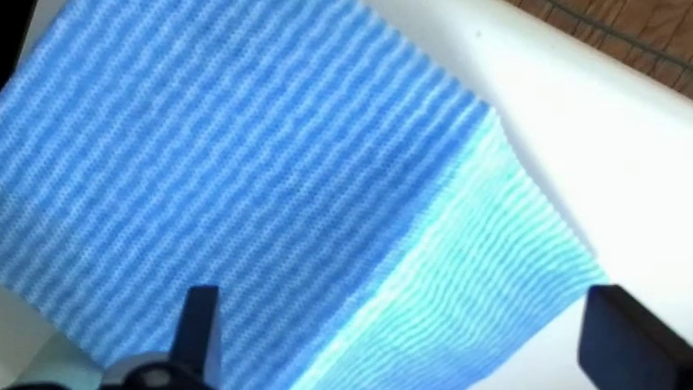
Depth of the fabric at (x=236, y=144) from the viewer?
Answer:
23.2 cm
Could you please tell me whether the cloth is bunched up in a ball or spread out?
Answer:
Mostly spread out
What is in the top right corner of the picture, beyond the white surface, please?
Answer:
A brown wood-look surface with a dark cord
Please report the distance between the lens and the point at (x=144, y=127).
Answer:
22.7 cm
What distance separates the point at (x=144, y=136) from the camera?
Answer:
22.7 cm
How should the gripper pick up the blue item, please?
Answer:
Pinch a raised edge or fold of the cloth gently between the fingers and lift it slowly.
